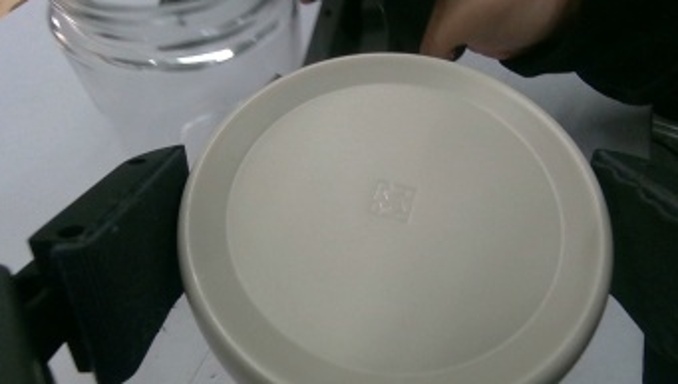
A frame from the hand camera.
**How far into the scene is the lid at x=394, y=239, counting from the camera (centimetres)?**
I'd say 7.9cm.

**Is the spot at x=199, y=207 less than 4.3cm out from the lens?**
no

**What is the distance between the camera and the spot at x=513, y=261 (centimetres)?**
I'd estimate 7.5cm.

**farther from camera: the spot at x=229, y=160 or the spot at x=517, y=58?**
I'd go with the spot at x=517, y=58.

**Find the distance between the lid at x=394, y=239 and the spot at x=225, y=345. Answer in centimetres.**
3.4cm

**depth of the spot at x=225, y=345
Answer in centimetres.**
Its depth is about 6.9cm.

